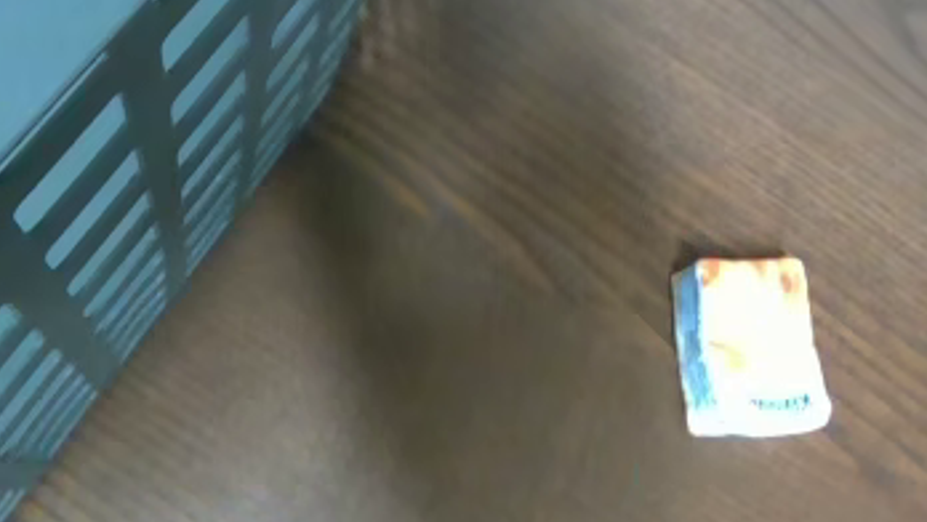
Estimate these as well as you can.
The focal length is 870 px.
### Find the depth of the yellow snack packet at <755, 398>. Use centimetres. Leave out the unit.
36.1

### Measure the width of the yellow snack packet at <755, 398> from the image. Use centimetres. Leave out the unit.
5.6

